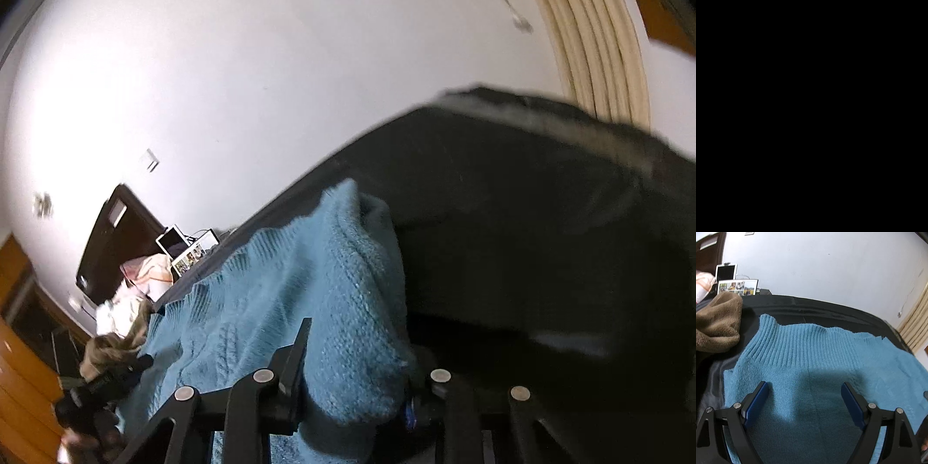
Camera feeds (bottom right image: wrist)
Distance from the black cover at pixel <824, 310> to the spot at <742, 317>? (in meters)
About 0.223 m, straight-line.

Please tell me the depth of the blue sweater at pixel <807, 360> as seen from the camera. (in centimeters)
14.1 cm.

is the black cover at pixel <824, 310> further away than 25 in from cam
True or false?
False

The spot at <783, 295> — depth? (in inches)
Looks like 12.1 in.

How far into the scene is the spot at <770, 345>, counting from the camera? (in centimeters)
13.6 cm from the camera.

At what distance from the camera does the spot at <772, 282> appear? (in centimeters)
About 71.7 cm from the camera.

